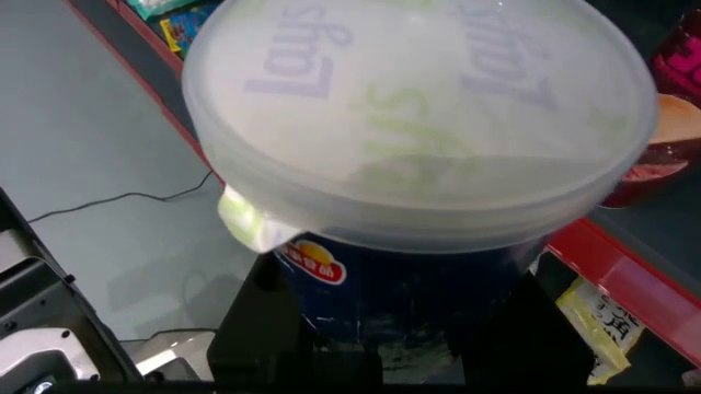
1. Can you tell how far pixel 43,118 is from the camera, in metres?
1.468 metres.
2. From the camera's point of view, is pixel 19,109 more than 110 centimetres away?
Yes.
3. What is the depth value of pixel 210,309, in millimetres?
1155 millimetres.
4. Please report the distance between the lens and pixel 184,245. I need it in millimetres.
1249 millimetres.
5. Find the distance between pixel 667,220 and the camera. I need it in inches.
10.9 inches.
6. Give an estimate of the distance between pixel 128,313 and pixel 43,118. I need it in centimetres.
93.2 centimetres.
